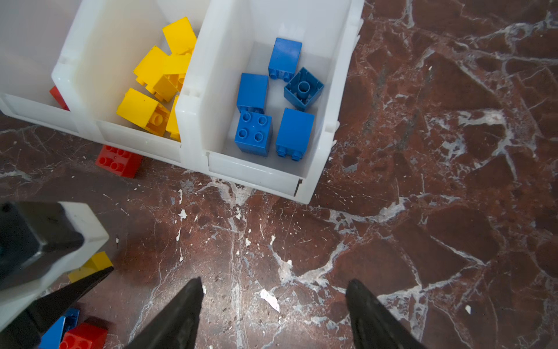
What forward advance puts the fingertips level with the square blue brick near x=254, y=130? Use centimeters.
Answer: 13.2
hand lined up w/ the square blue brick near x=254, y=130 to within 2.2 cm? Reply YES or NO.
Answer: NO
Figure out the distance from the fingertips to the small yellow brick near x=140, y=109. Use centimeters.
Answer: 21.9
